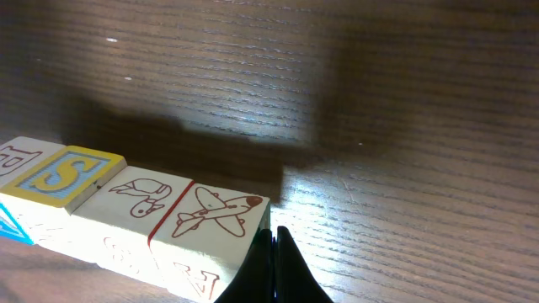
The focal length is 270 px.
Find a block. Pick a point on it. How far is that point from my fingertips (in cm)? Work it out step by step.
Where the fingertips would meet: pixel (266, 250), depth ≈ 9.5 cm
Block: pixel (119, 215), depth ≈ 8.8 cm
Ahead = object depth - fingertip depth = 8.8 - 9.5 = -0.7 cm
Right of the fingertips ≈ -4.8 cm
Down from the fingertips ≈ -1.4 cm
Straight-line distance = √(ahead² + right² + down²) = √((-0.7)² + (-4.8)² + (-1.4)²) = 5.0 cm
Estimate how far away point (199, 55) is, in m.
0.115
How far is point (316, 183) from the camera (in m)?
0.119
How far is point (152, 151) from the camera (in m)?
0.132
